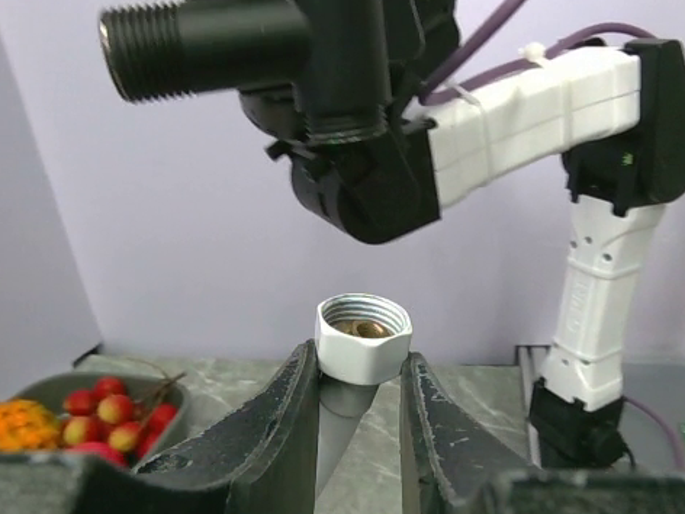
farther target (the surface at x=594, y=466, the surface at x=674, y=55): the surface at x=594, y=466
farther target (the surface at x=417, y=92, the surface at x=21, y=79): the surface at x=21, y=79
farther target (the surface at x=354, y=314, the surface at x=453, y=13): the surface at x=453, y=13
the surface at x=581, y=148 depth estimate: 17.6 inches
